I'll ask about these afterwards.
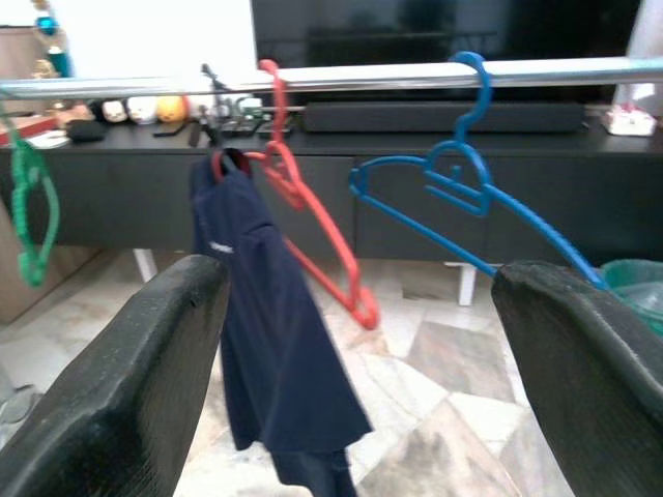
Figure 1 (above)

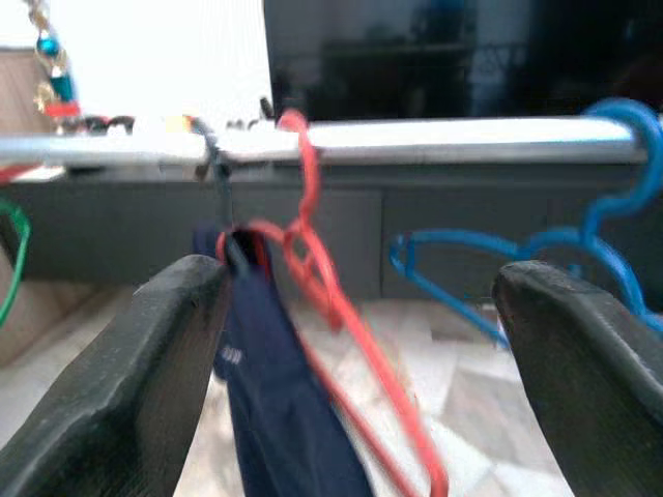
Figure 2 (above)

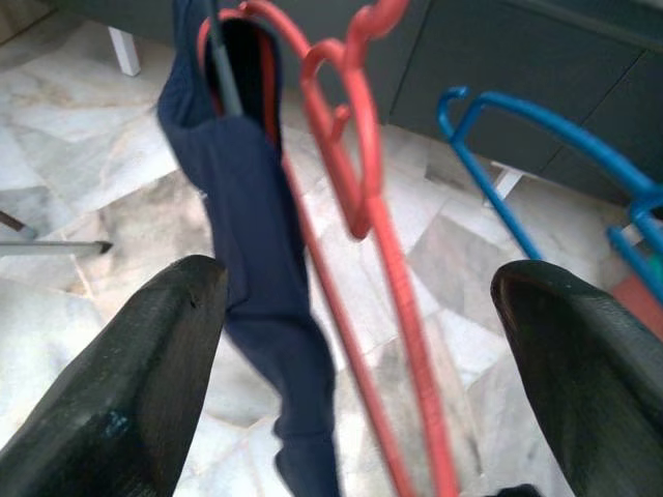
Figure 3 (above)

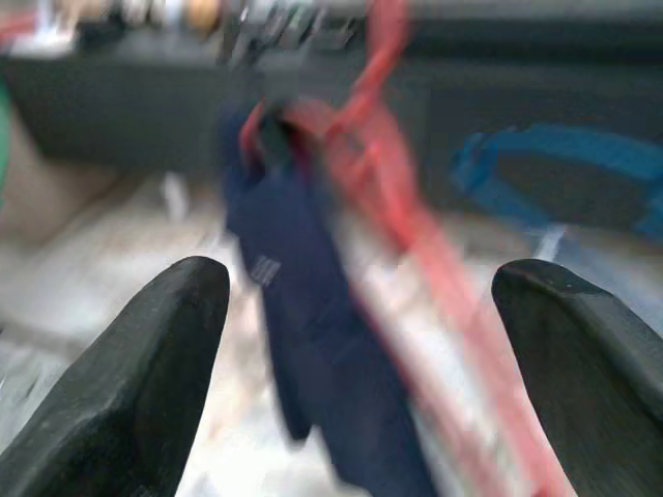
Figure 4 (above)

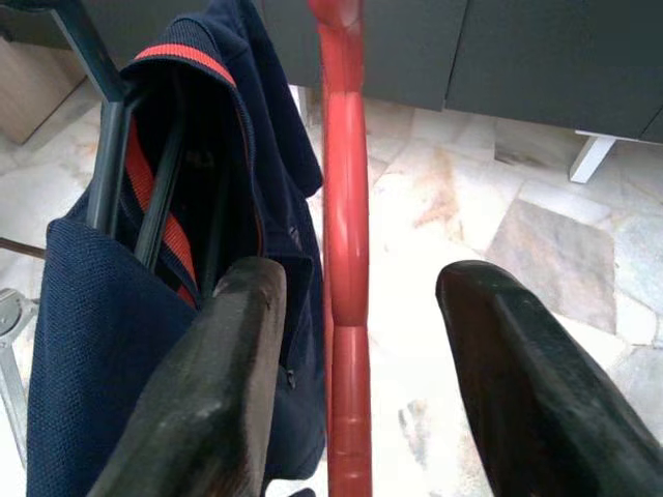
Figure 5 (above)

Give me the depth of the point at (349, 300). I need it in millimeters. 84
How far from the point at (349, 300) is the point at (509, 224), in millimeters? 944
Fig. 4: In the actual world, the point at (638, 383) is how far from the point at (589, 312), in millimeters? 14
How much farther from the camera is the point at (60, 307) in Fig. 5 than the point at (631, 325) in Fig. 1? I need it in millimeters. 24
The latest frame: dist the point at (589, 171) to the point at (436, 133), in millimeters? 363
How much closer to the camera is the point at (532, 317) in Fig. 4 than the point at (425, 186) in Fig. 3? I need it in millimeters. 1079
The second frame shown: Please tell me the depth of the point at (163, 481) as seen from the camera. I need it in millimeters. 70
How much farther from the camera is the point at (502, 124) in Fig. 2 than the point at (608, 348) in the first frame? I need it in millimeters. 183
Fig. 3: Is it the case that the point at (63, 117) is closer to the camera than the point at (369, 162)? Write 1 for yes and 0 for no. 0
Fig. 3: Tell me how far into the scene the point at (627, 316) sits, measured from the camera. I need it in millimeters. 68
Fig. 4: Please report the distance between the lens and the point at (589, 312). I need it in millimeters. 70
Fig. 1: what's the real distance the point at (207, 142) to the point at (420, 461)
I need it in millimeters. 945
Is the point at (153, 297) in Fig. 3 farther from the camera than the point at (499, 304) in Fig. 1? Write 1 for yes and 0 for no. 0
